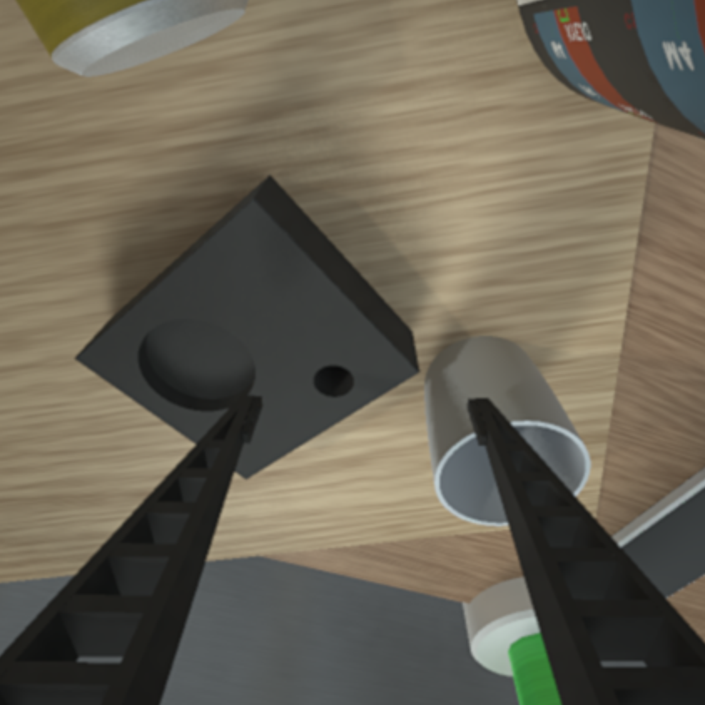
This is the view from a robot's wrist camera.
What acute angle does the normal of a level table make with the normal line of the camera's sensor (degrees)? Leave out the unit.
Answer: 36
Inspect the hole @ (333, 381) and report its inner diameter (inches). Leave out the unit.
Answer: 0.6
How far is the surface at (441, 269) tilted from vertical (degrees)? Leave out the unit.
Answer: 90
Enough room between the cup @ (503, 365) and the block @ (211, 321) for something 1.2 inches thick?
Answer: Nope.
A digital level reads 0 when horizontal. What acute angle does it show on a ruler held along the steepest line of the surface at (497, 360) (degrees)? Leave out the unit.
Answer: 86
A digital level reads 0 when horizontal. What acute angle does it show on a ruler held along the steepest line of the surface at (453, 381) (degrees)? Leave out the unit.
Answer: 87
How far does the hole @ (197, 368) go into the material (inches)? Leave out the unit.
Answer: 0.3
